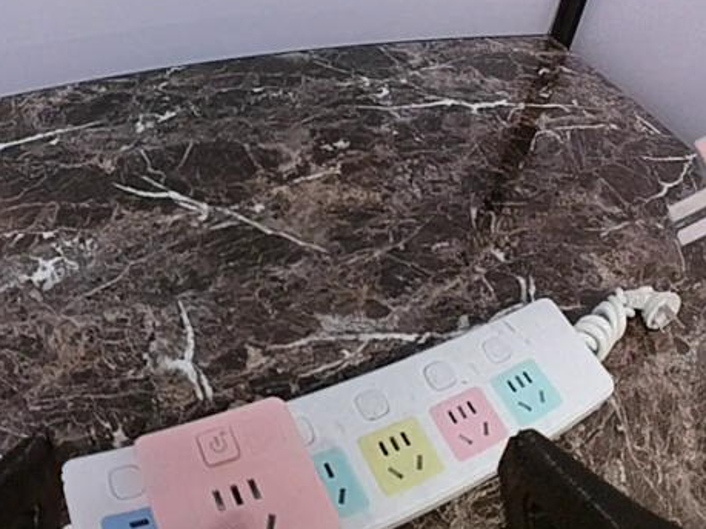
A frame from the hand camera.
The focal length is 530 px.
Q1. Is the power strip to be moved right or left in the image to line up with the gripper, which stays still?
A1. Left

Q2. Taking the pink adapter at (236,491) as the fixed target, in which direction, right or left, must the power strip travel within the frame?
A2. Left

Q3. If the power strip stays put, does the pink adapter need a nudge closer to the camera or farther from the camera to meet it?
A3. Farther

